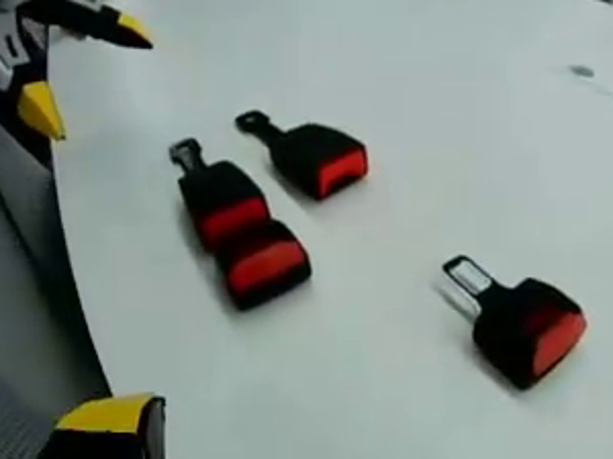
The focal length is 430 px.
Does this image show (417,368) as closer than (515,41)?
Yes

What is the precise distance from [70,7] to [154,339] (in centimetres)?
29.4

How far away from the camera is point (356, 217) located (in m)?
0.32

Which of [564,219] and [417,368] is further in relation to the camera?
[564,219]

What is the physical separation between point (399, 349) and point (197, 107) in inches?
14.15

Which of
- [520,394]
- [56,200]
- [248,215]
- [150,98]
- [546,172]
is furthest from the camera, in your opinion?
[150,98]

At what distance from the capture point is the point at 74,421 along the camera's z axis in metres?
0.09

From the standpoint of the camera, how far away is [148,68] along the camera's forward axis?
0.59m

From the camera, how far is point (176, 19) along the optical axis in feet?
2.56

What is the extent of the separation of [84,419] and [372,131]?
1.174ft

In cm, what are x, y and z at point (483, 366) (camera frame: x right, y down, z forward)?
(9.4, 7.8, 21.8)

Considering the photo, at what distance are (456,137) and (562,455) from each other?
293 millimetres

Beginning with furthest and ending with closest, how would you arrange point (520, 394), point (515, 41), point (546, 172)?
point (515, 41), point (546, 172), point (520, 394)

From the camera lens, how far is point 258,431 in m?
0.21

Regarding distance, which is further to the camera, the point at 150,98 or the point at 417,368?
the point at 150,98

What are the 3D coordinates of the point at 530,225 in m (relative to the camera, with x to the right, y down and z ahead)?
(0.163, -0.001, 0.290)

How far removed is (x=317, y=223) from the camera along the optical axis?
12.37 inches

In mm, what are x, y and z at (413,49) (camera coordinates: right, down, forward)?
(143, -250, 553)

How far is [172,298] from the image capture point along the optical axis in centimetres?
27.6

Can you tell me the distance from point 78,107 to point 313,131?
1.222 feet

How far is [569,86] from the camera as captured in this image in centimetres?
45.4

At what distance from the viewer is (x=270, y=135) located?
15.58 inches

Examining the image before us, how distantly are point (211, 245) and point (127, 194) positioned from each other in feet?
0.42
